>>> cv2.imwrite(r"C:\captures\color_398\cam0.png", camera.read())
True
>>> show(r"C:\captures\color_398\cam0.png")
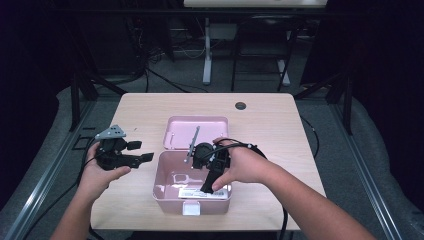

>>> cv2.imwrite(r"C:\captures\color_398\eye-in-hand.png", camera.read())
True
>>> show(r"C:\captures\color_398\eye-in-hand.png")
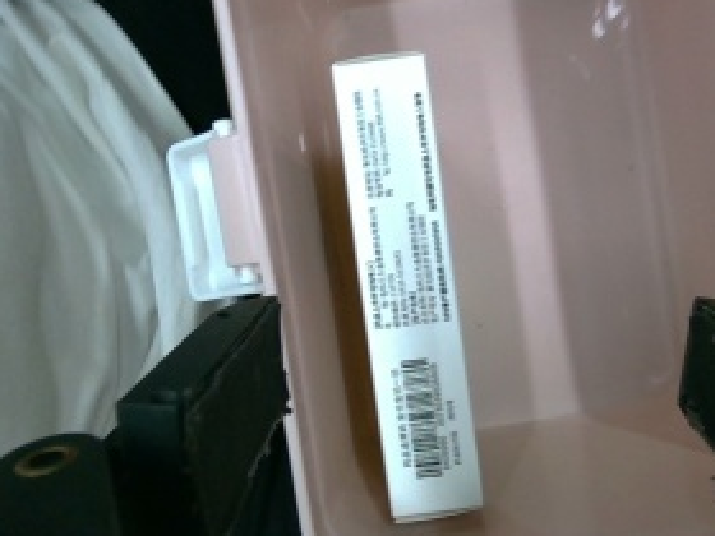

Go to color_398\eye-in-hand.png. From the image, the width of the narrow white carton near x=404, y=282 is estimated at 29 mm.
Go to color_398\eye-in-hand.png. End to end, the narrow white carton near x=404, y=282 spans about 141 mm.
